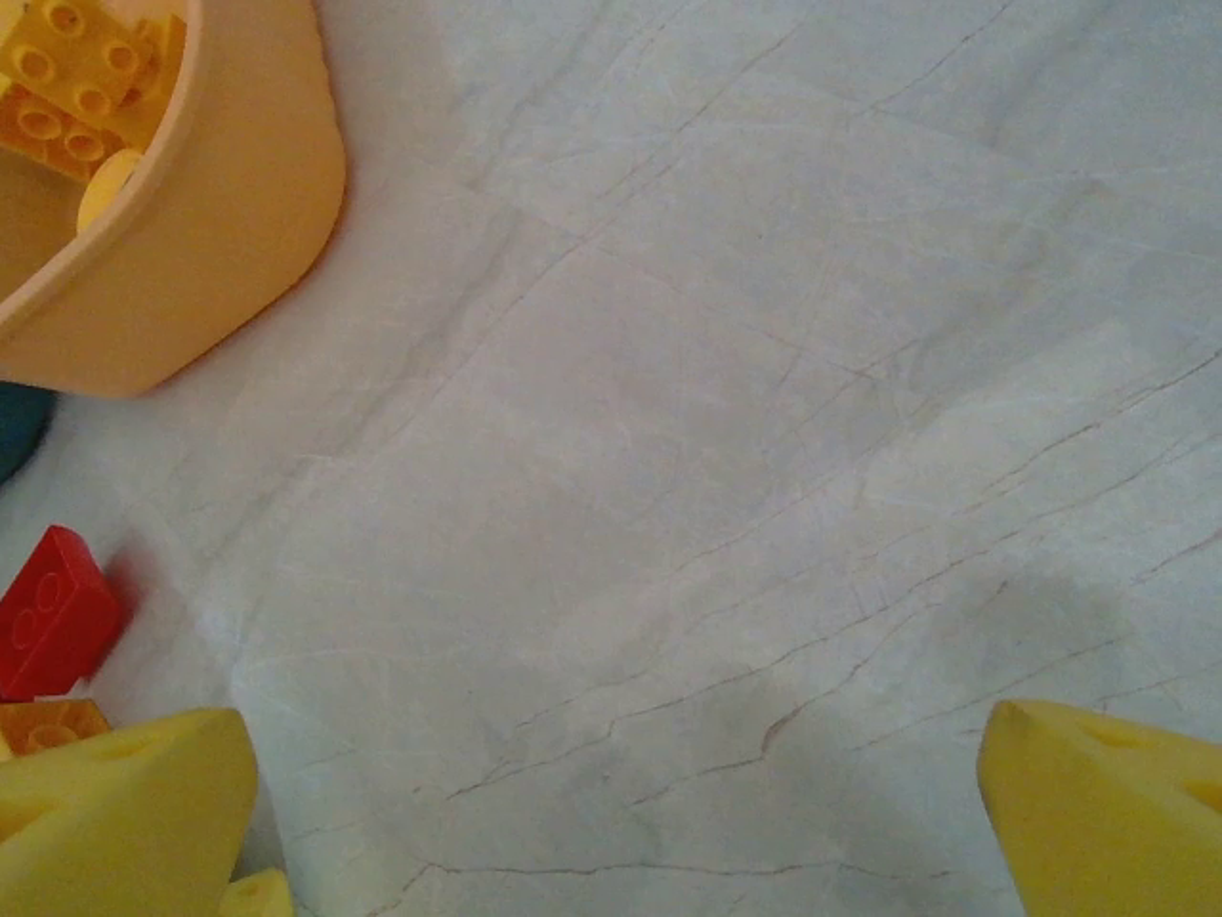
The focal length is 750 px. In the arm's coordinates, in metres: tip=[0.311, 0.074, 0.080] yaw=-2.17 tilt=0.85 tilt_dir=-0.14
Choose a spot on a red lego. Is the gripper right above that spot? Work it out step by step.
Red lego: pixel (54, 612)
Where the gripper would land: (768, 715)
Error right in the picture ≈ -0.219 m
Error up in the picture ≈ 0.028 m
Picture right, in the arm's axes = (cos(yaw), sin(yaw)) = (cos(-2.17), sin(-2.17)) = (-0.564, -0.826)
Picture up, in the arm's axes = (-sin(yaw), cos(yaw)) = (0.826, -0.564)
Move = error right × picture right + error up × picture up = -0.219 × (-0.564, -0.826) + 0.028 × (0.826, -0.564) = (0.147, 0.165) m
New position = tip + move = (0.311, 0.074) + (0.147, 0.165) = (0.458, 0.239) m
Distance to move = √(0.147² + 0.165²) = 0.221 m
Lined up (within 0.02 m)? 0.221 ≥ 0.02, so no
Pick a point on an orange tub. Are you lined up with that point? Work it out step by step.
Orange tub: pixel (212, 213)
Where the gripper would land: (768, 715)
Error right in the picture ≈ -0.132 m
Error up in the picture ≈ 0.131 m
Picture right, in the arm's axes = (cos(yaw), sin(yaw)) = (cos(-2.17), sin(-2.17)) = (-0.564, -0.826)
Picture up, in the arm's axes = (-sin(yaw), cos(yaw)) = (0.826, -0.564)
Move = error right × picture right + error up × picture up = -0.132 × (-0.564, -0.826) + 0.131 × (0.826, -0.564) = (0.183, 0.035) m
New position = tip + move = (0.311, 0.074) + (0.183, 0.035) = (0.494, 0.109) m
Distance to move = √(0.183² + 0.035²) = 0.186 m
Lined up (within 0.02 m)? 0.186 ≥ 0.02, so no
